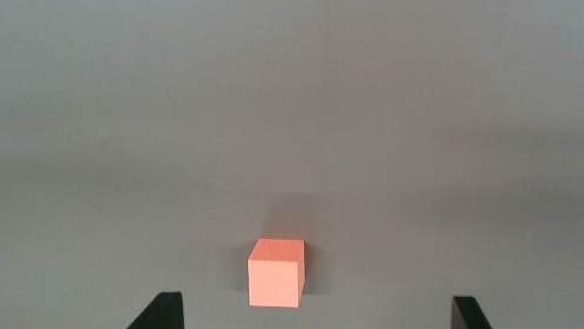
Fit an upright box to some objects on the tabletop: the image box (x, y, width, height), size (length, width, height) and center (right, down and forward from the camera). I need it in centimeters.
- orange cube: [248, 239, 57, 69]; [6.7, 6.6, 5.9]; [-1.4, 13.5, 60.1] cm

